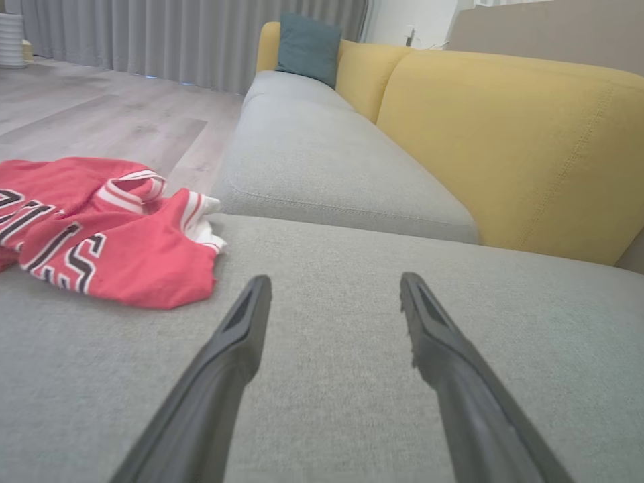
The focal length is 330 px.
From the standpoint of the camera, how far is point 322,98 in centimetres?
164.8

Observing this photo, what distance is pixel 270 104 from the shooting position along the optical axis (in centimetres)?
121.6

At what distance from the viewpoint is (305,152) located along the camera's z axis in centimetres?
73.8

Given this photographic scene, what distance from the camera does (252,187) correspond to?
0.594 meters

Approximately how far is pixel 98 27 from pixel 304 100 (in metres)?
2.820

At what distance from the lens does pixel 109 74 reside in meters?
2.935

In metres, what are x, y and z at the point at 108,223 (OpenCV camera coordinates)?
(-0.180, -0.015, 0.280)

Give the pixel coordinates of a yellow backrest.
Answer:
(535,135)

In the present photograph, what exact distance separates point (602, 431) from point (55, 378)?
376 mm

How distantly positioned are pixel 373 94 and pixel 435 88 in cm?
64.1

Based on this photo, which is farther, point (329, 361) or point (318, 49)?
point (318, 49)

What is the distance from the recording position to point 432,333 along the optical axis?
0.253 ft

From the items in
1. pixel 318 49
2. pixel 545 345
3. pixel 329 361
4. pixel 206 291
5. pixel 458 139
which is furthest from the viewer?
pixel 318 49

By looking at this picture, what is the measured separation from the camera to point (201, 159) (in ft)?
5.273

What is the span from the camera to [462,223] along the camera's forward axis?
2.232ft

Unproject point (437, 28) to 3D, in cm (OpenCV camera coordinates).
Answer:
(62.7, -116.4, 178.3)

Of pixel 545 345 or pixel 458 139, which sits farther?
pixel 458 139

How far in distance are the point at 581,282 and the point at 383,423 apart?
1.351 feet
